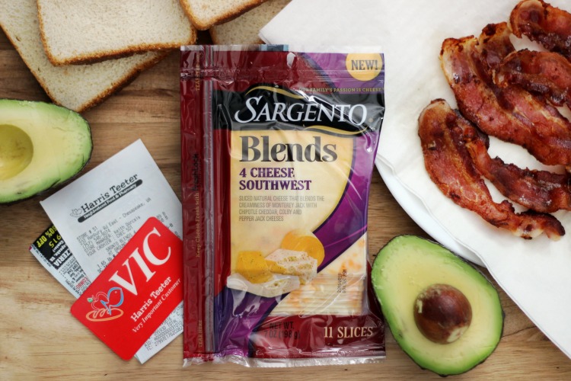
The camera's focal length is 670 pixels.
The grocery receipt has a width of 8.5 cm.
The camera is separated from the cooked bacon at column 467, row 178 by 45.7 cm.
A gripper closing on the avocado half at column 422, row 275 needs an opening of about 6.8 cm.
